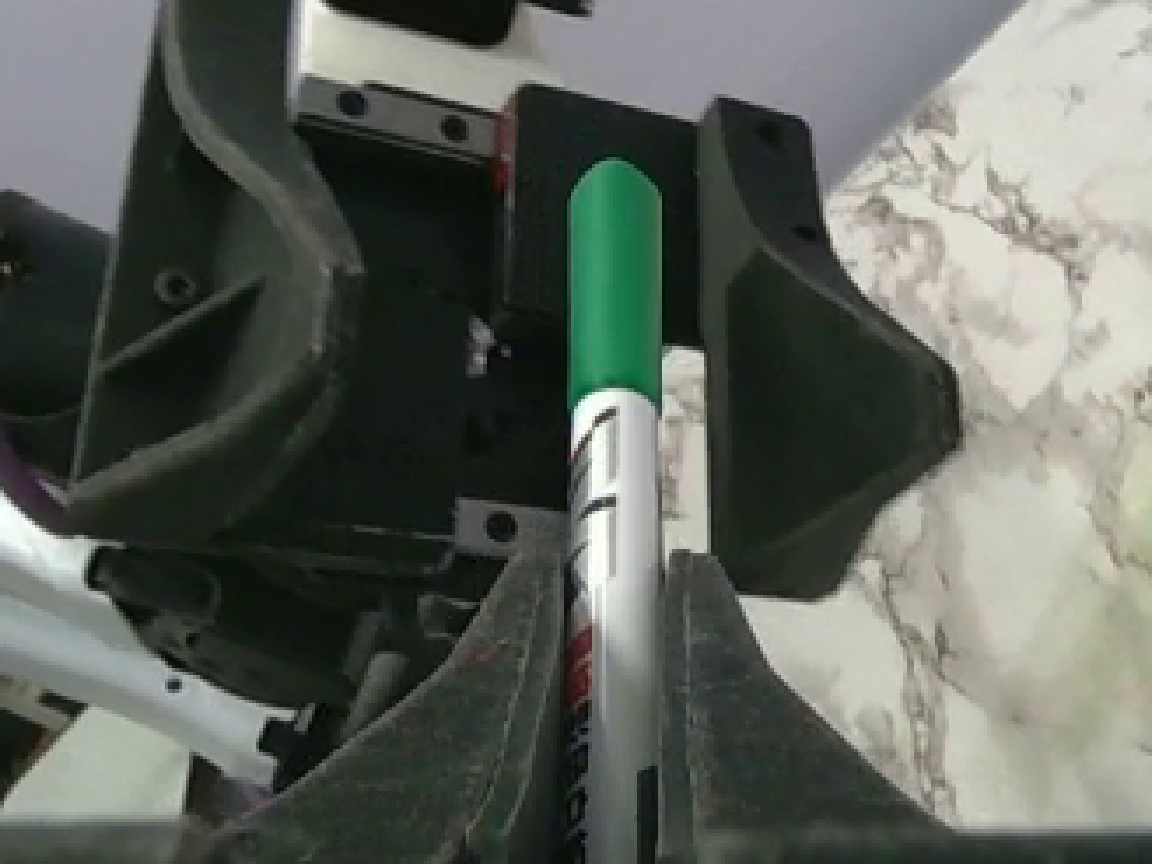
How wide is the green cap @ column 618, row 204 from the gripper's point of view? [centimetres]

Best guess: 1.1 centimetres.

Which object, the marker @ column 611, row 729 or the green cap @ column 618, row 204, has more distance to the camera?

The green cap, it's more distant.

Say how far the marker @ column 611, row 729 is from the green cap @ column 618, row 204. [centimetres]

I get 8.0 centimetres.

